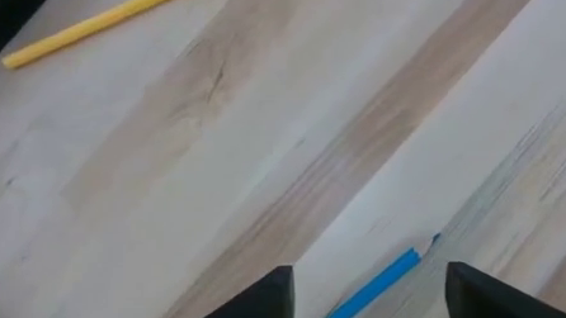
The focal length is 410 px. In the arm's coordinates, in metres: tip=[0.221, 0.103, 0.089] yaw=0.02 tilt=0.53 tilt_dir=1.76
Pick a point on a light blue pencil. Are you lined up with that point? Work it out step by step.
Light blue pencil: at (409, 259)
Where the gripper would land: (371, 282)
Gap right in the image ≈ 0.018 m
Gap up in the image ≈ 0.012 m
Image right, in the arm's axes = (cos(yaw), sin(yaw)) = (cos(0.02), sin(0.02)) = (1.000, 0.020)
Image up, in the arm's axes = (-sin(yaw), cos(yaw)) = (-0.020, 1.000)
Move = gap right × image right + gap up × image up = 0.018 × (1.000, 0.020) + 0.012 × (-0.020, 1.000) = (0.018, 0.012) m
Goal = tip + move = (0.221, 0.103) + (0.018, 0.012) = (0.239, 0.115) m
Length of the move = √(0.018² + 0.012²) = 0.022 m
Lined up (within 0.02 m)? 0.022 ≥ 0.02, so no
